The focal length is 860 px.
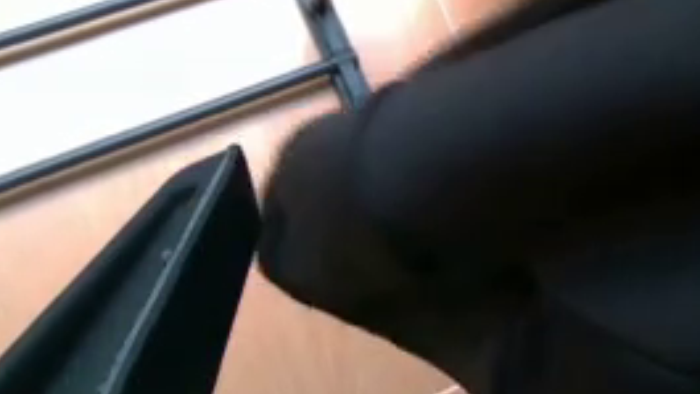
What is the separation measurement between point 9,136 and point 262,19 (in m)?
0.336

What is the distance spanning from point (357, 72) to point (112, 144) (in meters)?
0.314

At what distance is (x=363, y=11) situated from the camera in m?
1.206

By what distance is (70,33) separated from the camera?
1148 mm

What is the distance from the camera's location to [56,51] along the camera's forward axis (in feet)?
3.758

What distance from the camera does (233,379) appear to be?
109.0cm

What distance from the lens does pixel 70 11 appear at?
114.5 cm

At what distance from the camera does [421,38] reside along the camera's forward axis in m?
1.210

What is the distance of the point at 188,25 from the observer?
1164 mm

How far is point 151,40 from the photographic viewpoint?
1157 mm

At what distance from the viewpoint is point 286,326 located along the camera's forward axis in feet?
3.644

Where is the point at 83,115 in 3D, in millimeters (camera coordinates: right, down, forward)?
(-318, -100, 1138)

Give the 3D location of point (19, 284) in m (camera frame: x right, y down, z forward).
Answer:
(-0.377, 0.103, 1.096)

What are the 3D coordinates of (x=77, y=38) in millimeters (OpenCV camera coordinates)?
(-327, -196, 1150)
